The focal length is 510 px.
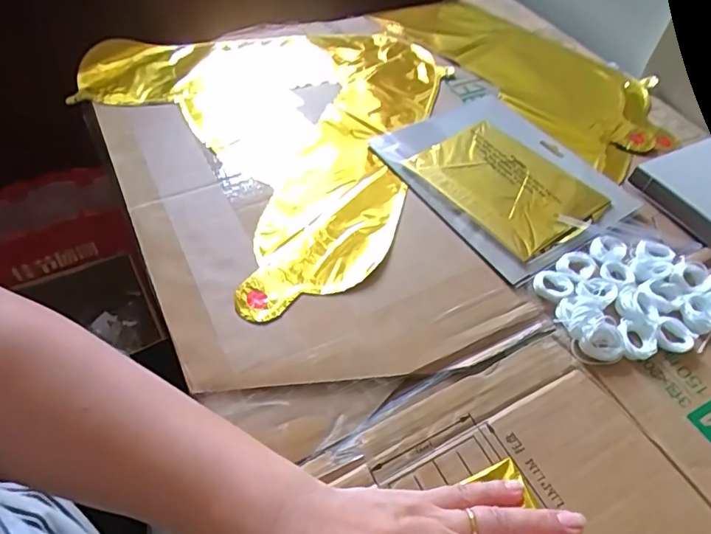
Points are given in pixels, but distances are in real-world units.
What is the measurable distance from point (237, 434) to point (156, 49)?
21.01 inches

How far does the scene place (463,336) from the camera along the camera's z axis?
0.363 metres

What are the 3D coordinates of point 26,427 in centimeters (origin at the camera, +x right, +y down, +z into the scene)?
(-15.2, 7.4, 23.6)

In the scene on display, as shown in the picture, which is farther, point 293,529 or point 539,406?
point 539,406

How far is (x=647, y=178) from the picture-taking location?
1.556 ft

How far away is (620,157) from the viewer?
520 mm

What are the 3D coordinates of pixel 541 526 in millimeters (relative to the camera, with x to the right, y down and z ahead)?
(97, 135, 265)

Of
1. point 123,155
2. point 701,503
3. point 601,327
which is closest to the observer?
point 701,503

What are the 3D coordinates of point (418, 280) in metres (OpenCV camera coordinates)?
(0.049, 0.011, 0.393)

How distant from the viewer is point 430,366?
34.7cm

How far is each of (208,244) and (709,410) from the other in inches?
14.66

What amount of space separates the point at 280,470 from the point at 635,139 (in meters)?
0.500

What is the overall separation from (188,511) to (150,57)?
0.550 meters

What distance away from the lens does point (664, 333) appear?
0.368 meters

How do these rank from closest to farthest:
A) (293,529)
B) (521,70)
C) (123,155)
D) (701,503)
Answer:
(293,529) → (701,503) → (123,155) → (521,70)

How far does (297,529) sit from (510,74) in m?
0.574

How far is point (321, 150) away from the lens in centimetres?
55.2

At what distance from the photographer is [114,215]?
89.3 centimetres

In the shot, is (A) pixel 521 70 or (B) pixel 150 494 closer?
(B) pixel 150 494

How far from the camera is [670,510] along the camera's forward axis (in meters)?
0.294

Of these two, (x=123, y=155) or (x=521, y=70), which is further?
(x=521, y=70)

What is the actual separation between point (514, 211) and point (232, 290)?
245 millimetres

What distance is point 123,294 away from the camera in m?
1.009
